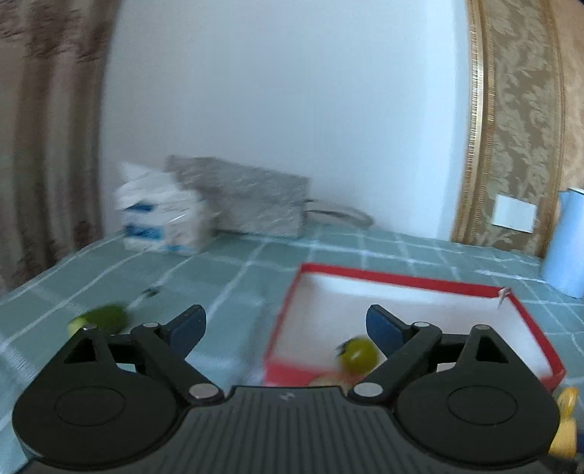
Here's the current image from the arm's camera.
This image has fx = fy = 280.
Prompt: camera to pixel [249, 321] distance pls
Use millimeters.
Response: 294

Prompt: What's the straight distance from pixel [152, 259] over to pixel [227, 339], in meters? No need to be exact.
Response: 0.22

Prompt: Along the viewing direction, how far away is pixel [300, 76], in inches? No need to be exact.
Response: 28

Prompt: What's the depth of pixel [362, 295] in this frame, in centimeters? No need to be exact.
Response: 36

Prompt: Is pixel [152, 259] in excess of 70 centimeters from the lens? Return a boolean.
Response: false

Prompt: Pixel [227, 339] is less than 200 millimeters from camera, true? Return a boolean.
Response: false

